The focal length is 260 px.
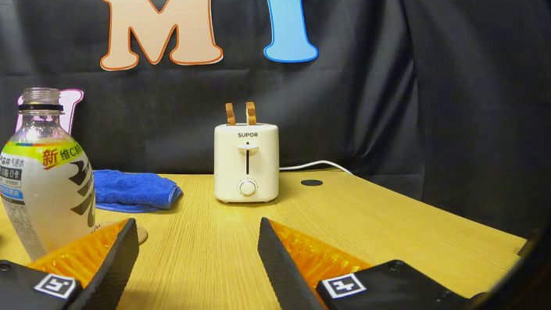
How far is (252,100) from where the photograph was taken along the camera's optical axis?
2.379 ft

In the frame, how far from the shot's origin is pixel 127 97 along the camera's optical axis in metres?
0.628

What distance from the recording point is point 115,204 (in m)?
0.380

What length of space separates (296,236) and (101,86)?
30.20 inches

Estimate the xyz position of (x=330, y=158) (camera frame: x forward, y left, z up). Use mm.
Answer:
(806, -184, -16)

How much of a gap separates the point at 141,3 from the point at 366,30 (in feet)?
2.449

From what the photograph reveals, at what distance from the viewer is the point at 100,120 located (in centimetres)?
62.7

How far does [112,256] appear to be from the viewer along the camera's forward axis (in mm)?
91

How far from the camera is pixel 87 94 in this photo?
23.36 inches

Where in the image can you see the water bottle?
(44, 179)

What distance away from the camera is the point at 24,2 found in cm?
40.3

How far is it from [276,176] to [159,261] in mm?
291

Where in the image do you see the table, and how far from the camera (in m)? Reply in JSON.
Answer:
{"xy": [208, 265], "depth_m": 0.270}

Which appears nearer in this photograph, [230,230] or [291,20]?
[230,230]

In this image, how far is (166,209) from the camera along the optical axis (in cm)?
43.1

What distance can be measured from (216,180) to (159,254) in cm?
23.4

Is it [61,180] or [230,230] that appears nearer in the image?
[61,180]

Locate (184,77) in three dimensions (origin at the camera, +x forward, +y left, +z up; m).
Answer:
(0.648, 0.258, 0.255)

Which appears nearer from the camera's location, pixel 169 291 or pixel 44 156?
pixel 44 156
